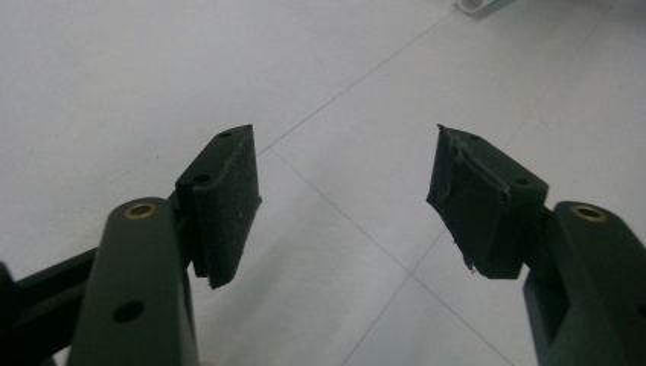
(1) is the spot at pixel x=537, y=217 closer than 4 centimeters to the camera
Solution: No
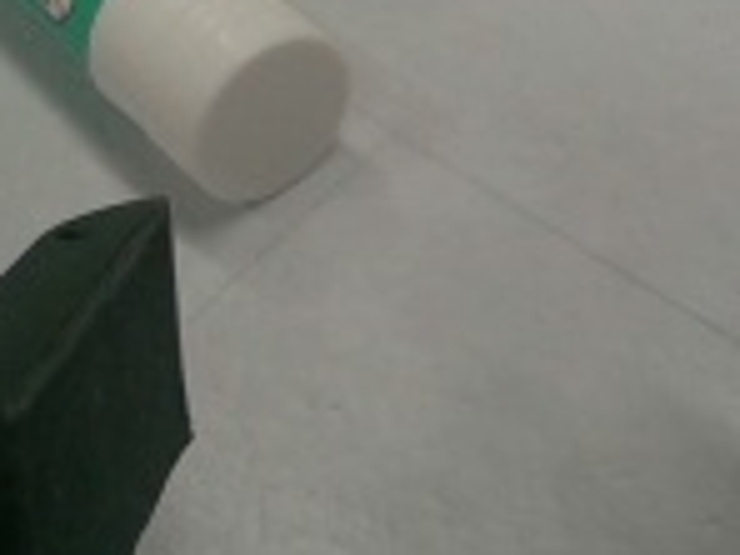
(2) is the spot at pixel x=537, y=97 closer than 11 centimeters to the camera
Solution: No
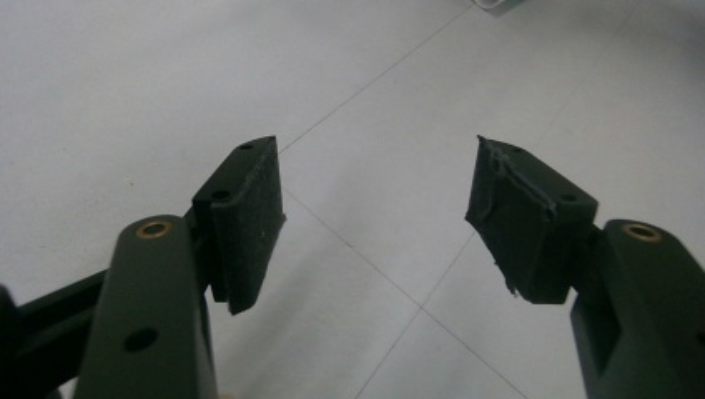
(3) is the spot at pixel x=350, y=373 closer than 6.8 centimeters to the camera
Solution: No
